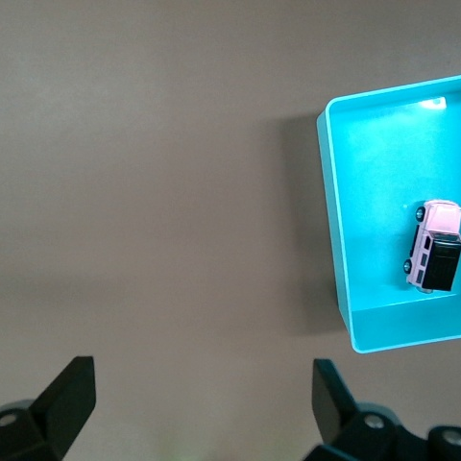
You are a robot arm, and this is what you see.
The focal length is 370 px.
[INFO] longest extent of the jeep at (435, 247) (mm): 130
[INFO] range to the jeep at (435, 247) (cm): 50.0
